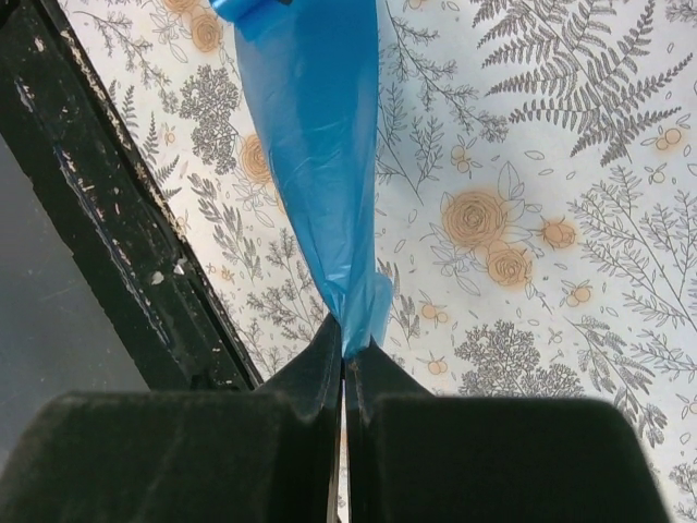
How far into the scene is the surface at (494,339), counting from the camera? -> Around 31.8 centimetres
Seen from the camera, which is farther off, the surface at (33,198) or the surface at (546,228)? -> The surface at (33,198)
What depth does the camera see the surface at (164,372) at? -> Around 44.0 centimetres
If I'm looking through this camera, how far away is the surface at (500,360)? -> Around 32.1 centimetres
depth from camera for the surface at (400,63) -> Around 29.2 centimetres
Depth estimate for the surface at (418,266), please. -> Around 32.4 centimetres
